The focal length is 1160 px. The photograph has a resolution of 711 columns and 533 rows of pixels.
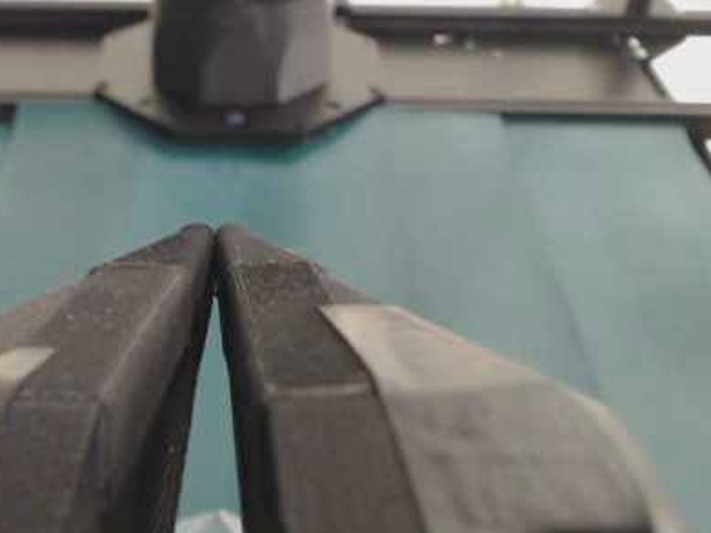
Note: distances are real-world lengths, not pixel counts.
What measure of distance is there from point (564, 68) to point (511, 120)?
0.086 m

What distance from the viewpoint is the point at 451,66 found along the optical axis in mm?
792

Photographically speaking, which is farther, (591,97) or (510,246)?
(591,97)

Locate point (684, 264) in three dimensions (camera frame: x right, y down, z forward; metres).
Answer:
(0.171, -0.001, 0.622)

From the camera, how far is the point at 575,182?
26.89 inches

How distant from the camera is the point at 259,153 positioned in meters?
0.680

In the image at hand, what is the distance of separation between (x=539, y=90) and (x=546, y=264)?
202mm

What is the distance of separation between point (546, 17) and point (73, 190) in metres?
0.377

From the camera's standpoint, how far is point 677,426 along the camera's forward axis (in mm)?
527

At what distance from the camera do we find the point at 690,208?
0.666 metres

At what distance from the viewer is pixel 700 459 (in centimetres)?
51.2

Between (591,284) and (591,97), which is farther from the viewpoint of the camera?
(591,97)

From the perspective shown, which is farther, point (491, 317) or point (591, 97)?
point (591, 97)

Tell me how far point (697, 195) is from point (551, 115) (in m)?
0.111

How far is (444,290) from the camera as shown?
582mm

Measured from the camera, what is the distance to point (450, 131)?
70.9 cm

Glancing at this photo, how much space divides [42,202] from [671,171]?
1.199 ft

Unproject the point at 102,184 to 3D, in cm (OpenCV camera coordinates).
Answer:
(-14.2, -4.6, 64.2)

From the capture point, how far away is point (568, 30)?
0.834 meters

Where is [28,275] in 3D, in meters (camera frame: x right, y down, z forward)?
(-0.164, 0.005, 0.572)

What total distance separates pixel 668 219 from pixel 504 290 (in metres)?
0.128
